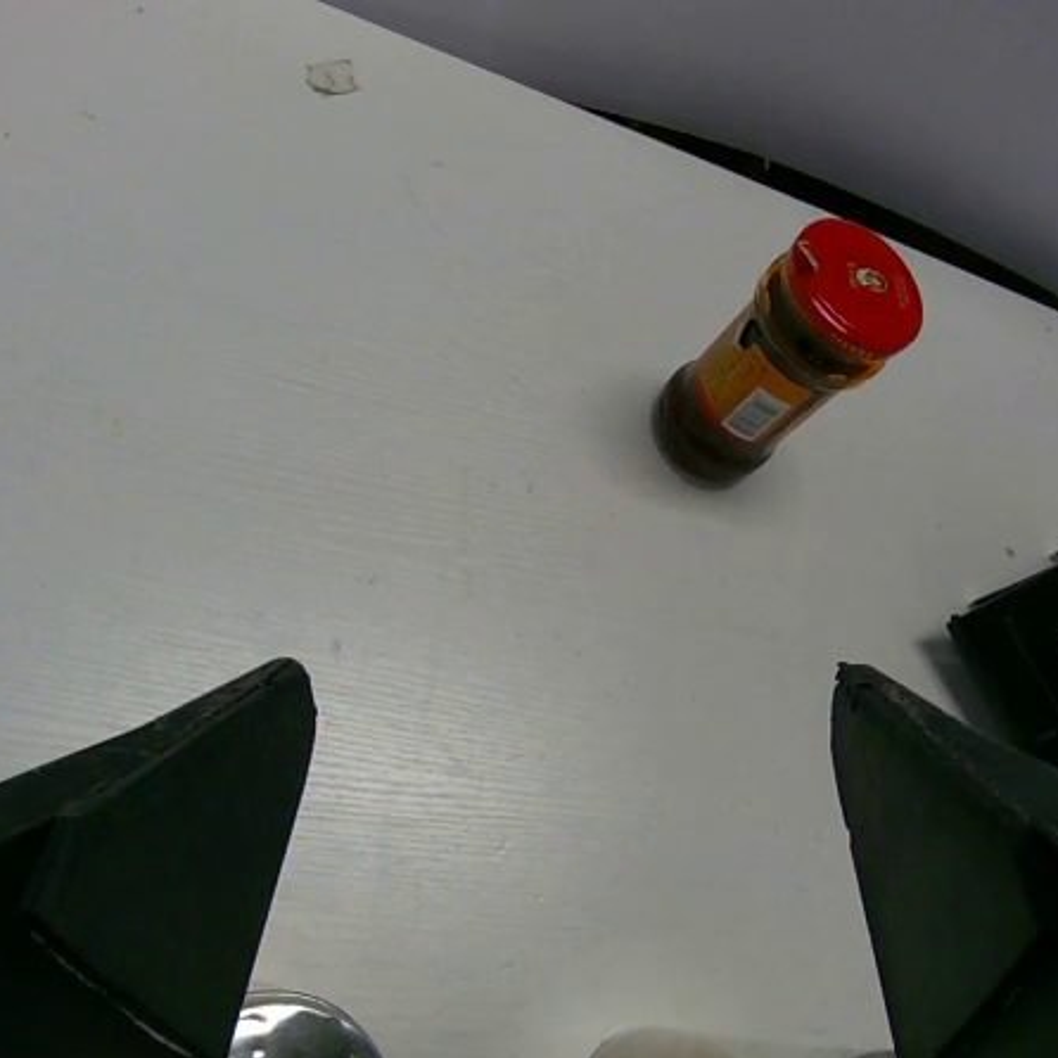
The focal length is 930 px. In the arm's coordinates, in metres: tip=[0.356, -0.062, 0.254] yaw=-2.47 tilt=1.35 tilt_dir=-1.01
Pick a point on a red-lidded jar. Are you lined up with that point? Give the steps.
Red-lidded jar: at (838, 307)
Where the gripper would land if lowered straight down: (314, 873)
Error right in the picture ≈ 0.154 m
Error up in the picture ≈ 0.210 m
Picture right, in the arm's axes = (cos(yaw), sin(yaw)) = (cos(-2.47), sin(-2.47)) = (-0.783, -0.622)
Picture up, in the arm's axes = (-sin(yaw), cos(yaw)) = (0.622, -0.783)
Move = error right * picture right + error up * picture up = 0.154 * (-0.783, -0.622) + 0.210 * (0.622, -0.783) = (0.010, -0.260) m
New position = tip + move = (0.356, -0.062) + (0.010, -0.260) = (0.366, -0.322) m
Distance to move = sqrt(0.010^2 + (-0.260)^2) = 0.260 m
Lined up (within 0.02 m)? 0.260 >= 0.02, so no
